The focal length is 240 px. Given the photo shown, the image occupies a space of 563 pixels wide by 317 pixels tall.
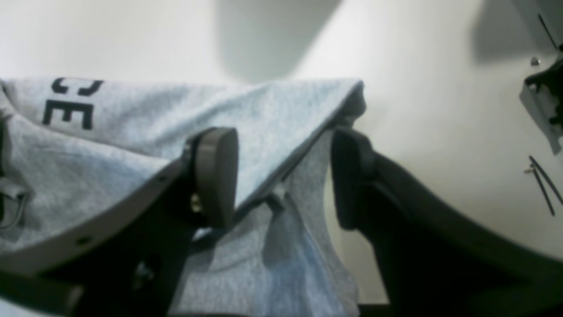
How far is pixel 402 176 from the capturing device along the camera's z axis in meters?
0.08

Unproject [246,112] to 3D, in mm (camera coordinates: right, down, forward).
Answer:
(-24, -32, 166)

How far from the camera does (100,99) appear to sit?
0.16 meters

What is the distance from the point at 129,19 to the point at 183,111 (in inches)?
3.52

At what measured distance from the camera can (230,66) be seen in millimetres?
185

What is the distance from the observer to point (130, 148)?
0.537 feet

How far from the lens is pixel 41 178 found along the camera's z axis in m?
0.15

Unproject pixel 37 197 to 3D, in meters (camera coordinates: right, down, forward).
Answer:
(-0.162, 0.025, 0.157)

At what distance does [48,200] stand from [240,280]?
0.14 meters

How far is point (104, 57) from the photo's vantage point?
0.18 m

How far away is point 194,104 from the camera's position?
0.547 feet

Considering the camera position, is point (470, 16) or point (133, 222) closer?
point (133, 222)

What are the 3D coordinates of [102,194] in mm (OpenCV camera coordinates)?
(-110, 22, 146)

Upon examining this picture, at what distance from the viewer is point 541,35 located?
202mm

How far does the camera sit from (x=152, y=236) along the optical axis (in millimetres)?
67

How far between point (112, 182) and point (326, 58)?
17.2 centimetres

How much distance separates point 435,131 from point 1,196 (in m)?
0.32

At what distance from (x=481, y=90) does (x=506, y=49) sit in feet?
0.14

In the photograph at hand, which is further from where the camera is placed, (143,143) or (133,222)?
(143,143)

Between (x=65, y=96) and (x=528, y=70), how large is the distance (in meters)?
0.36

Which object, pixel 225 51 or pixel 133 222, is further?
pixel 225 51
